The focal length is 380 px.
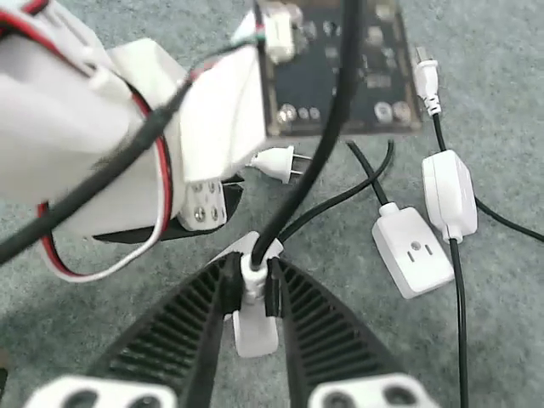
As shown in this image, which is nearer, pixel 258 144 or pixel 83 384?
pixel 83 384

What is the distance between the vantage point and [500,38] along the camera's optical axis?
0.325 meters

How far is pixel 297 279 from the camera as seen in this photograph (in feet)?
0.386

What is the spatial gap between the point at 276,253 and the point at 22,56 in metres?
0.166

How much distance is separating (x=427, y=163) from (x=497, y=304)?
0.097 m

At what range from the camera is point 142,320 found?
0.093 m

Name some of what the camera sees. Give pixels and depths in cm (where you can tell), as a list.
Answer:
- black cord [331,127]
- socket block [414,251]: 22.7 cm

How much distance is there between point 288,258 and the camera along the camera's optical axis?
0.787 ft

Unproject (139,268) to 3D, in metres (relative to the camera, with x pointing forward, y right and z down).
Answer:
(0.232, -0.085, 0.039)

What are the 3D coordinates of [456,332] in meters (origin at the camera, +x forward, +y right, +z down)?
(0.229, 0.105, 0.076)

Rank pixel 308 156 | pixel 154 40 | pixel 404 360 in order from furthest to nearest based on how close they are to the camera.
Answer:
pixel 154 40 → pixel 308 156 → pixel 404 360

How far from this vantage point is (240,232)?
24.5 cm

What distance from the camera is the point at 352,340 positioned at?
9.1 cm

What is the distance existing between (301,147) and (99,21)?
192 millimetres

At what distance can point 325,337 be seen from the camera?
0.093 meters

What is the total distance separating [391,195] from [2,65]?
0.225m

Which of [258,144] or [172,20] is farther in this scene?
[172,20]

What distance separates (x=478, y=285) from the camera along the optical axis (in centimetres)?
24.1
